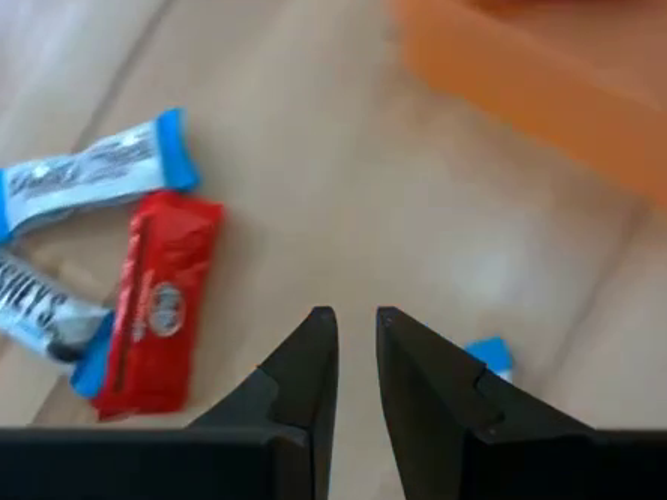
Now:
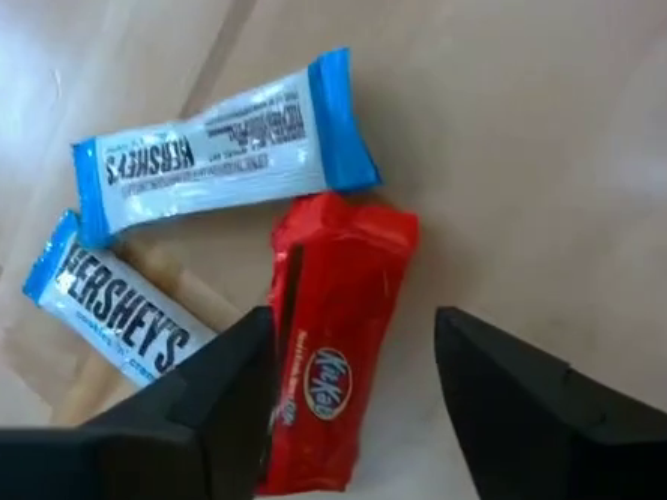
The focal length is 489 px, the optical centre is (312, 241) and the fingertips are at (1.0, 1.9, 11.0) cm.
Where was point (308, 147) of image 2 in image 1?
[155, 162]
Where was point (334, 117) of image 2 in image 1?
[172, 145]
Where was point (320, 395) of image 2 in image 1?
[161, 317]
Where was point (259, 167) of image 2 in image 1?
[122, 175]
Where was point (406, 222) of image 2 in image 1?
[217, 207]
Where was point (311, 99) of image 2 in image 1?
[159, 134]
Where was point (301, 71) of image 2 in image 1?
[154, 118]
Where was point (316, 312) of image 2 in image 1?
[159, 257]
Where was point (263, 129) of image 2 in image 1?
[127, 154]
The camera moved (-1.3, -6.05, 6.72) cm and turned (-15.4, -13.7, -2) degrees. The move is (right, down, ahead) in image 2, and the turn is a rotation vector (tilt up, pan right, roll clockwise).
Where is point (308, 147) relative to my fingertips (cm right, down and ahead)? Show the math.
Match in image 1: (155, 162)
Lens distortion: small
Without the rotation = (155, 162) rotated by (15.4, 13.7, 2) degrees = (275, 21)
Disparity in y = 21 - 147 = -126 px
Pixels from centre = 21 - 241 = -220 px
Depth = (focal length · move down - pixels from centre · move ahead) / disparity = (489 · (-6.05) - (-220) · 6.72) / (-126) = (-2958.45 - (-1478.4)) / (-126) = -1480.05 / (-126) = 11.7 cm
Right of the camera = (x - centre x) · depth / focal length = (308 - 312) · 11.7 / 489 = -0.1 cm
Down from the camera = (y - centre y) · depth / focal length = (147 - 241) · 11.7 / 489 = -2.2 cm
From the fingertips = (right, down, depth) - fingertips = (-0.1, -2.2, 11.7) - (1.0, 1.9, 11.0) = (-1.1, -4.1, 0.7) cm
Between the fingers? no
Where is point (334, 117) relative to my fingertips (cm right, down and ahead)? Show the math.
Match in image 1: (172, 145)
Lens distortion: small
Without the rotation = (172, 145) rotated by (15.4, 13.7, 2) degrees = (292, 0)
Disparity in y = 0 - 117 = -117 px
Pixels from centre = 0 - 241 = -241 px
Depth = (focal length · move down - pixels from centre · move ahead) / disparity = (489 · (-6.05) - (-241) · 6.72) / (-117) = (-2958.45 - (-1619.52)) / (-117) = -1338.93 / (-117) = 11.4 cm
Right of the camera = (x - centre x) · depth / focal length = (334 - 312) · 11.4 / 489 = 0.5 cm
Down from the camera = (y - centre y) · depth / focal length = (117 - 241) · 11.4 / 489 = -2.9 cm
From the fingertips = (right, down, depth) - fingertips = (0.5, -2.9, 11.4) - (1.0, 1.9, 11.0) = (-0.5, -4.8, 0.4) cm
Between the fingers? no
